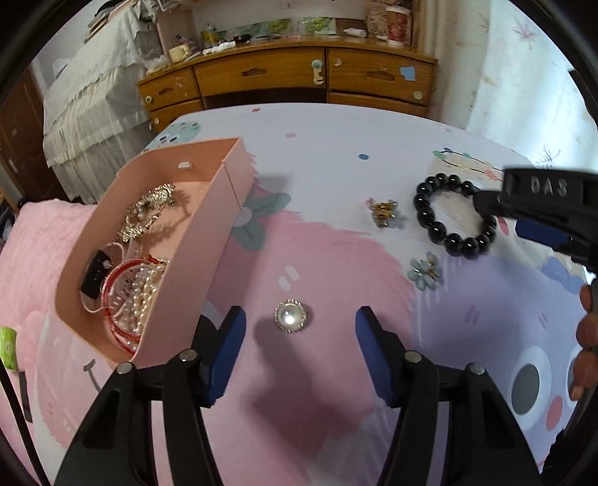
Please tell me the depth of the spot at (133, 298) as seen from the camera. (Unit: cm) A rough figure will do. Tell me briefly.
14 cm, roughly.
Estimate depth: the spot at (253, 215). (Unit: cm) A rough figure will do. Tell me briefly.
It's roughly 18 cm from the lens.
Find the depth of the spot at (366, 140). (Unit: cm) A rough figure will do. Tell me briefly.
The spot at (366, 140) sits about 23 cm away.
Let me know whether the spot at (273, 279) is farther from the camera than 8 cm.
yes
